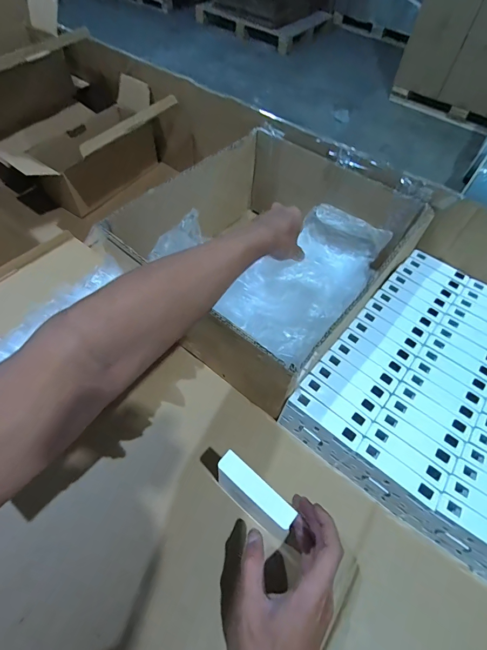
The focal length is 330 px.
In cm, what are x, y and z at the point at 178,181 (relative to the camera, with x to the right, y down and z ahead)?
(-9.0, -19.9, 46.5)

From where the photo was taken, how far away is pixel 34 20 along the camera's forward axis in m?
0.63

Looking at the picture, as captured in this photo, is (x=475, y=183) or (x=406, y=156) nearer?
(x=475, y=183)

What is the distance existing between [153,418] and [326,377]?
0.746 feet

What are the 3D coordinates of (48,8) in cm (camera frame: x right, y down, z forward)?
(-34.7, -56.3, 59.8)

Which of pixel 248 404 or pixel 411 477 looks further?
pixel 248 404

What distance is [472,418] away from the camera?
0.37 meters

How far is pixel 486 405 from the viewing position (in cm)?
38.1

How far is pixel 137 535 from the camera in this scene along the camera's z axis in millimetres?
370

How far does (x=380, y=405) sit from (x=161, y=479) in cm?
26.8

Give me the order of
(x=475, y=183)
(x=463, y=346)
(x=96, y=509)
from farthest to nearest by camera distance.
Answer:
(x=475, y=183), (x=463, y=346), (x=96, y=509)

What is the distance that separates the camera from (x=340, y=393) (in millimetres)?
377

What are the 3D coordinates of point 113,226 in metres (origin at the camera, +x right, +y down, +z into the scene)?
(-0.166, -0.125, 0.426)

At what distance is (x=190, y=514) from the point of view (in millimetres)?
379

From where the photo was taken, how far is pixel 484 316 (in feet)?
1.46

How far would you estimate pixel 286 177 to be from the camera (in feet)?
1.87

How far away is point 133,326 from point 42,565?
0.29m

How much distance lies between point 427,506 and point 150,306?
321mm

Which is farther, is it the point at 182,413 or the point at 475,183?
the point at 475,183

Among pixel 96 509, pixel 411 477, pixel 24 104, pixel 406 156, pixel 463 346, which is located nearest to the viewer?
pixel 411 477

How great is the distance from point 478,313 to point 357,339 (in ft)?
0.58

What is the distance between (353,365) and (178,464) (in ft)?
0.79

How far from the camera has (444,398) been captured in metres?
0.38
